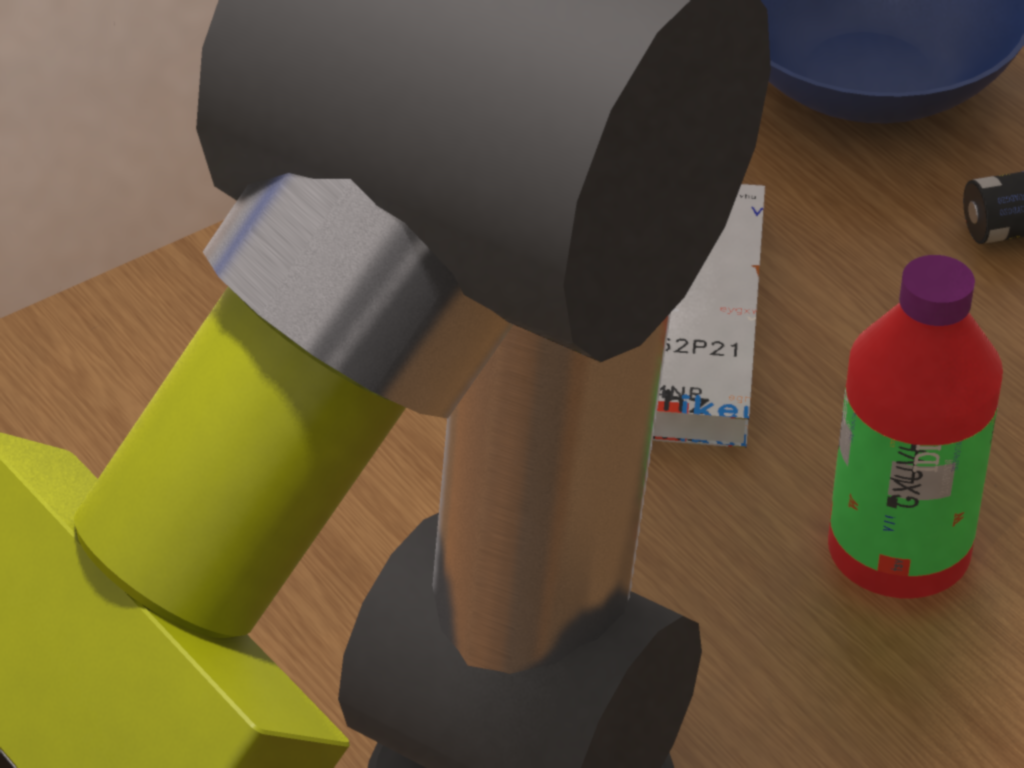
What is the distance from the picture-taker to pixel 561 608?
988 millimetres

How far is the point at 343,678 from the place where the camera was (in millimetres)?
1040

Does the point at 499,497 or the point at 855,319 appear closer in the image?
the point at 499,497

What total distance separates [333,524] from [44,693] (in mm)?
573

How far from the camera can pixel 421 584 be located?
40.52 inches

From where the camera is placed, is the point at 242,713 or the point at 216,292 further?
the point at 216,292

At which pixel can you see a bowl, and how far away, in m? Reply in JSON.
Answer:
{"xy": [890, 53], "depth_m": 1.506}

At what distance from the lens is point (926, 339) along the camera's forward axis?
1136 millimetres

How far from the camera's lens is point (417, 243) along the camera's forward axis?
2.102 ft

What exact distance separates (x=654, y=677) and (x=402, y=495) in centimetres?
26.8

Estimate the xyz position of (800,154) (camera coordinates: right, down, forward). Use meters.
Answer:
(0.153, -0.122, 1.448)

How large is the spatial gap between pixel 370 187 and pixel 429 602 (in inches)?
16.04

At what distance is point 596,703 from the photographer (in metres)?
0.994

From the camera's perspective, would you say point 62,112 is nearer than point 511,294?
No

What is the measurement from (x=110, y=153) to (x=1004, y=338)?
1.809 ft

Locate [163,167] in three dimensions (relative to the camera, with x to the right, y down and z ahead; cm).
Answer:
(-20.8, -12.9, 162.9)

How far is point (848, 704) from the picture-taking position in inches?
46.31

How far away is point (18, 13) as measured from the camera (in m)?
1.496
